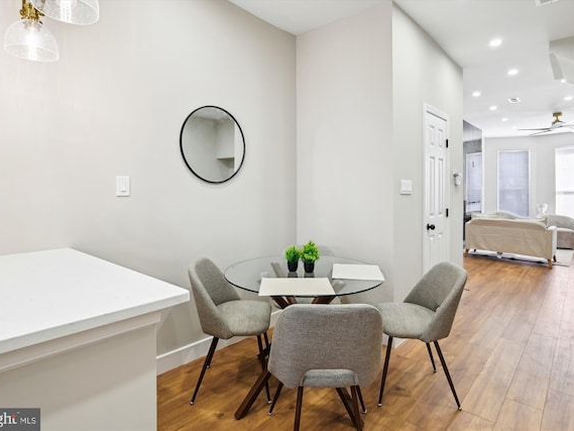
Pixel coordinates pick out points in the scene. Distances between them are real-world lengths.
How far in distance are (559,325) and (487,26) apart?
2933mm

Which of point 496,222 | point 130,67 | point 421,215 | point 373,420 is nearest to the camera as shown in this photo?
point 373,420

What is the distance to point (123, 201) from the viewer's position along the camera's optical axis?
211cm

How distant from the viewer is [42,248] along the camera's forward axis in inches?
71.2

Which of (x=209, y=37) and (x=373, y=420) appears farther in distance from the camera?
(x=209, y=37)

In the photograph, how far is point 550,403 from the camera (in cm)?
191

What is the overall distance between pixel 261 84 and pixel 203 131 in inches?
31.7

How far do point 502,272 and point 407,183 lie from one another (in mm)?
3586

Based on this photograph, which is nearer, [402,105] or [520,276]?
[402,105]

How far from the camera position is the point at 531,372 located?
2.25 metres

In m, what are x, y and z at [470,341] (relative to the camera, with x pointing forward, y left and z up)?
(2.78, -1.59, -1.09)

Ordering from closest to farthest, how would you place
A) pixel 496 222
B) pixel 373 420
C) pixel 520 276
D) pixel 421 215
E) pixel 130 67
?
pixel 373 420 < pixel 130 67 < pixel 421 215 < pixel 520 276 < pixel 496 222

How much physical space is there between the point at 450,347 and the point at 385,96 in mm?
2133

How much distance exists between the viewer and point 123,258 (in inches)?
83.4

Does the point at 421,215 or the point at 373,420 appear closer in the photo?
the point at 373,420

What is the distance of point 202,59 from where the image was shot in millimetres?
2490

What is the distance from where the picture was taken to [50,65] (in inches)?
71.5

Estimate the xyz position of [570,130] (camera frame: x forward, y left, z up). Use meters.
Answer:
(7.99, -7.07, 2.11)

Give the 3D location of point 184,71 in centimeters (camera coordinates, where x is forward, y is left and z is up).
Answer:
(239, 75, 105)

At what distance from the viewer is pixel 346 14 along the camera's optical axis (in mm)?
2816

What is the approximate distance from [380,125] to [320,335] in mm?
1904

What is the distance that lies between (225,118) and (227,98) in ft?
0.57

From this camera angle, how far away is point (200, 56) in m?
2.48
